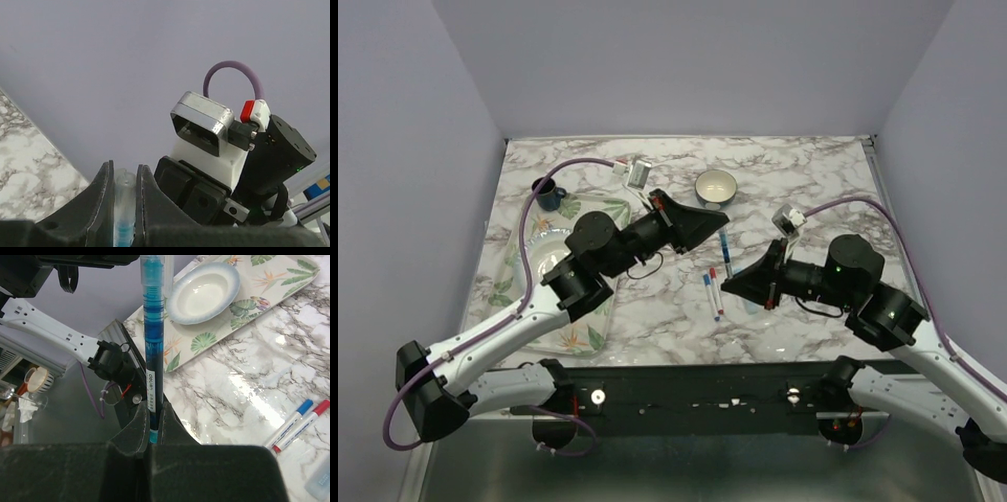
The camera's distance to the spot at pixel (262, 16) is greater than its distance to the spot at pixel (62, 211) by 58 cm.
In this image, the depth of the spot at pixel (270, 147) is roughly 27 cm.
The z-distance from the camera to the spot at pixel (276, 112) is 74 cm.
